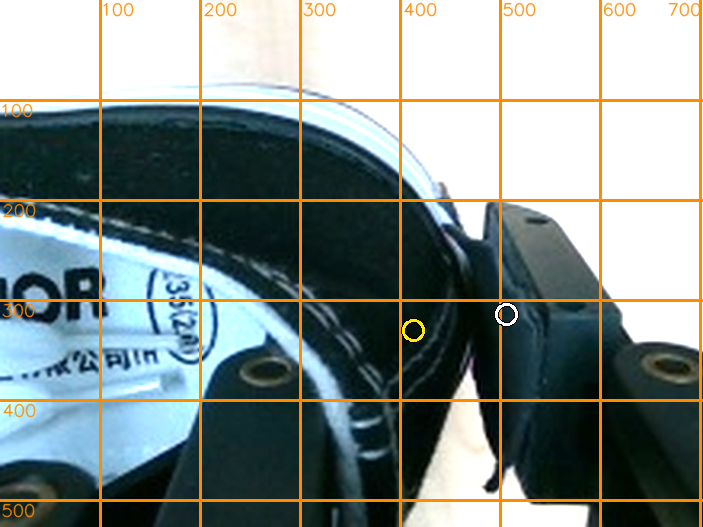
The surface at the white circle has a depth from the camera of 9.4 cm.
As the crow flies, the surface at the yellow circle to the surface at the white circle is 1.4 cm.
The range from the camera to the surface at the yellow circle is 8.9 cm.
